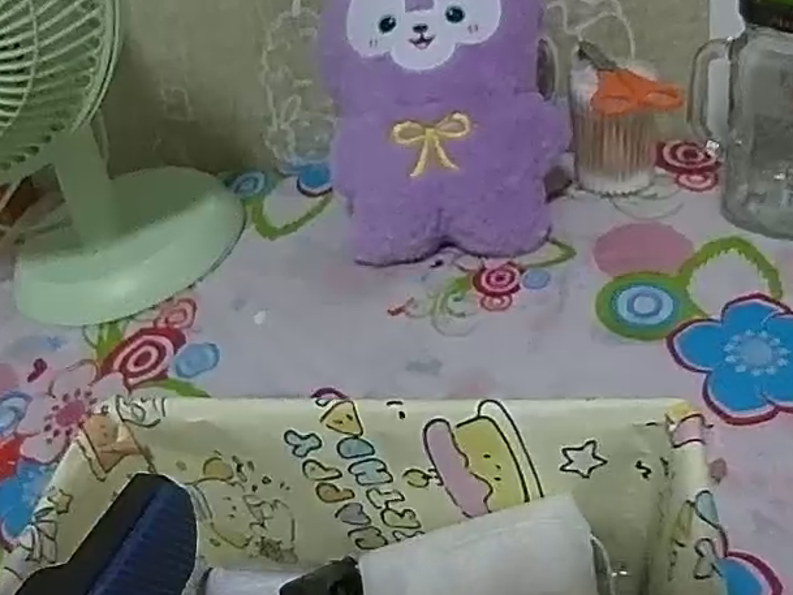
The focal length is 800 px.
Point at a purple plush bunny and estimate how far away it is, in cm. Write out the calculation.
Pixel: (447, 137)
Edge pixels: (330, 91), (536, 71)
Span in the image = √((536 − 330)² + (91 − 71)²) = 207 px
Actual span ≈ 12.3 cm
Distance from the camera = focal length × actual span ÷ span in the image = 800 × 12.3 ÷ 207 = 47.5 cm
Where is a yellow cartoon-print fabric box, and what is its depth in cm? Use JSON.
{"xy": [324, 477], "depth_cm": 24.8}
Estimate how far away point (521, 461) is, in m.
0.238
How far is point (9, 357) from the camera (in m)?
0.433
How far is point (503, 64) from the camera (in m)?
0.452
